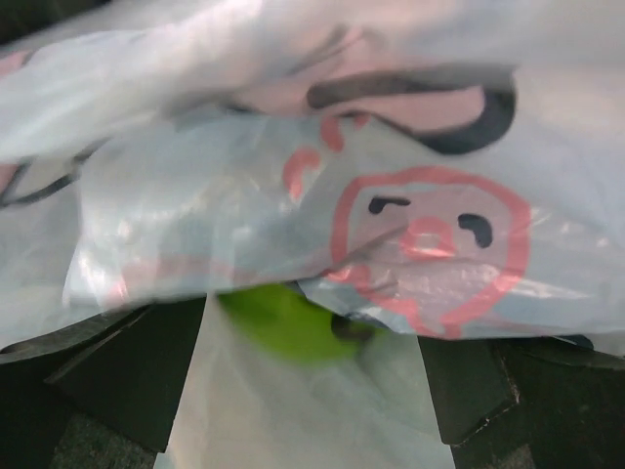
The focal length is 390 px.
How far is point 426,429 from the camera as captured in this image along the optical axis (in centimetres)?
16.8

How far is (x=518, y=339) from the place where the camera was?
8.3 centimetres

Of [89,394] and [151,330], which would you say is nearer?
[89,394]

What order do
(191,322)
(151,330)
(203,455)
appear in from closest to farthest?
(151,330) → (191,322) → (203,455)

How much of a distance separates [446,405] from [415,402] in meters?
0.070

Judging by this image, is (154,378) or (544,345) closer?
(544,345)

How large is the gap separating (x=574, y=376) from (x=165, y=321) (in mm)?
101

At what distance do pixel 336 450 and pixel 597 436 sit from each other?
15.9 centimetres

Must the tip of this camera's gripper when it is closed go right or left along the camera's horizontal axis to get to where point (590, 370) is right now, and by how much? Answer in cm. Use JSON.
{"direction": "right", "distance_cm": 4.4}

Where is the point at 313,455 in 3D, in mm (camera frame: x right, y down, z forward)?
(-3, 114, 194)

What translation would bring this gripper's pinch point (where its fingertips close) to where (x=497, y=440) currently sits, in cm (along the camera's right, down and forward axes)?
(4.1, 2.4, -7.2)

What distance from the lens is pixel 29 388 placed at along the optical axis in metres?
0.061

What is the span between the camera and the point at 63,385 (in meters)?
0.069

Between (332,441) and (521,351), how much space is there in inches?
5.71

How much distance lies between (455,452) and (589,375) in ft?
0.206

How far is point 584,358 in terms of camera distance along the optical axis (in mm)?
67

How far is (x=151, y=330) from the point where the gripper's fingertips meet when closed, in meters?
0.061

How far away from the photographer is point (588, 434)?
5.5 centimetres

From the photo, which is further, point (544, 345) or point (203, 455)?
point (203, 455)

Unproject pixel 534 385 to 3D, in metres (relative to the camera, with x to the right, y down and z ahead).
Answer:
(0.036, 0.025, 0.063)

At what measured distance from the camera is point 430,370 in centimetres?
12.4

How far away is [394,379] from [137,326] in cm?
12.3

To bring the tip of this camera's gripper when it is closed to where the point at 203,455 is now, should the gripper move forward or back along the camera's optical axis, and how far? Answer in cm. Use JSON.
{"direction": "forward", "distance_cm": 7.9}

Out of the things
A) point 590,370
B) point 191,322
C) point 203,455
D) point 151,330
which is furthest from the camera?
point 203,455

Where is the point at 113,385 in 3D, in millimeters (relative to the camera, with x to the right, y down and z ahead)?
(-46, 34, 85)

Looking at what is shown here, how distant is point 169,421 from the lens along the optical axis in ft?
0.381

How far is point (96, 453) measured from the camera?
81 millimetres
